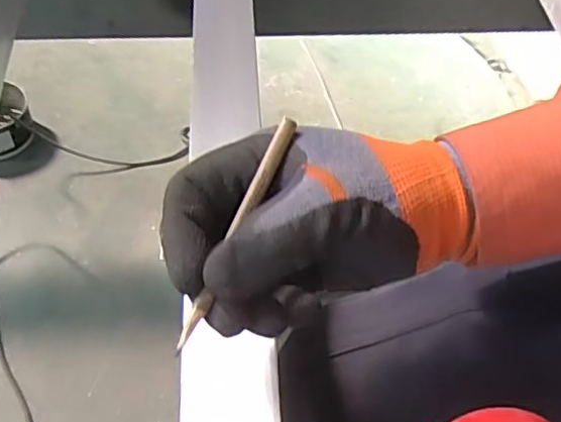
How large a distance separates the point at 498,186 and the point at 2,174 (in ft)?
3.964

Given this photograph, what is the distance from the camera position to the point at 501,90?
1529mm

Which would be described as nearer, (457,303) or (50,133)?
(457,303)

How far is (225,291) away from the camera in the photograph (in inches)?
9.88

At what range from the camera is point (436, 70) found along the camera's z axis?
1621mm

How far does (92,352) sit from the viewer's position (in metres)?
1.041

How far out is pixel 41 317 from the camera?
1118 millimetres

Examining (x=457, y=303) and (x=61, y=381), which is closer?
(x=457, y=303)

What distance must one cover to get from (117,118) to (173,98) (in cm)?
14.0

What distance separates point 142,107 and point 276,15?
0.668 m

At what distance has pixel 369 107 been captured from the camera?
1.469 m

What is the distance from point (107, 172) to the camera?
51.64 inches

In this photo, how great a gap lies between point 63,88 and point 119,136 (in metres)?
0.208

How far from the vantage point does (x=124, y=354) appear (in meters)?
1.035

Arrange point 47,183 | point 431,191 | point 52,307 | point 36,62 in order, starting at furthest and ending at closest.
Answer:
point 36,62 → point 47,183 → point 52,307 → point 431,191

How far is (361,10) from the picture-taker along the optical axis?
907 mm

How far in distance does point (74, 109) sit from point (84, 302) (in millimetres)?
509

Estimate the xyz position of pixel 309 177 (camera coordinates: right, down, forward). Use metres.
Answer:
(0.011, -0.013, 0.250)

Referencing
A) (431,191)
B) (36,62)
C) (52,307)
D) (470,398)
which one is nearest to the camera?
(431,191)

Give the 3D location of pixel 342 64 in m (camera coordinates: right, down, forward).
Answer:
(0.162, -0.386, 1.660)

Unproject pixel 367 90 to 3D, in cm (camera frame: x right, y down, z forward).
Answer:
(20.5, -28.4, 149.2)

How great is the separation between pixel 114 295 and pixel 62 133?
456 millimetres

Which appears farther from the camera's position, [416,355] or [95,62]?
[95,62]
